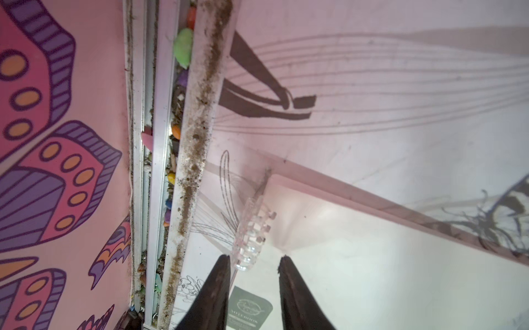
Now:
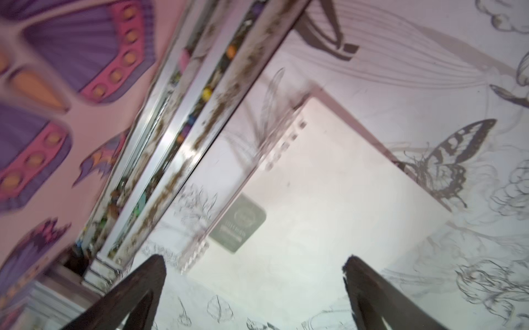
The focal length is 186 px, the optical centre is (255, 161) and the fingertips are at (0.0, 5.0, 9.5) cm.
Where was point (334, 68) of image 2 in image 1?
[291, 133]
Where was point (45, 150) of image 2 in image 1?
[35, 298]
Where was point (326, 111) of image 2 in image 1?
[295, 192]
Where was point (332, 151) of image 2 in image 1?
[325, 234]
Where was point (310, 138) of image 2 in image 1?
[288, 227]
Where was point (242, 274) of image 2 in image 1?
out of view
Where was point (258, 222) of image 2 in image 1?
[265, 311]
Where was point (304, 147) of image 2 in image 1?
[285, 237]
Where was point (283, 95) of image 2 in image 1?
[239, 178]
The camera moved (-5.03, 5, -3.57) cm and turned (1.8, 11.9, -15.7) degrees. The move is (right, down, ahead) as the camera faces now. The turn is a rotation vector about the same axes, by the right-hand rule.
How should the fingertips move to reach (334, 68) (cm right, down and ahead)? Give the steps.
In image 1: (291, 133)
Lens distortion: small
Without the rotation = (291, 133) rotated by (-1.8, -11.9, 15.7) degrees = (258, 145)
Parallax in y = 145 − 68 = 77 px
Pixels from centre = 145 − 161 = -16 px
Depth = (focal length × move down − pixels from centre × move ahead) / parallax = (186 × 5 − (-16) × (-3.57)) / 77 = (930 − 57.12) / 77 = 872.88 / 77 = 11.3 cm
Right of the camera ≈ 4.8 cm
Down from the camera ≈ -5.3 cm
From the fingertips = (right, down, depth) − fingertips = (4.8, -5.3, 11.3) − (0.0, 5.0, 9.5) = (4.8, -10.3, 1.8) cm
Would closing now pinch that exact spot? no
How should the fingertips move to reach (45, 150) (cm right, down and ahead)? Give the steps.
In image 1: (35, 298)
Lens distortion: small
Without the rotation = (35, 298) rotated by (-1.8, -11.9, 15.7) degrees = (-149, 265)
Parallax in x = -149 − 45 = -194 px
Pixels from centre = -149 − 255 = -404 px
Depth = (focal length × move right − pixels from centre × move ahead) / parallax = (186 × (-5.03) − (-404) × (-3.57)) / (-194) = (-935.58 − 1442.28) / (-194) = -2377.86 / (-194) = 12.3 cm
Right of the camera = (x − centre x) × depth / focal length = (45 − 255) × 12.3 / 186 = -13.9 cm
Down from the camera = (y − centre y) × depth / focal length = (150 − 161) × 12.3 / 186 = -0.7 cm
From the fingertips = (right, down, depth) − fingertips = (-13.9, -0.7, 12.3) − (0.0, 5.0, 9.5) = (-13.9, -5.7, 2.8) cm
Would closing now pinch that exact spot? no
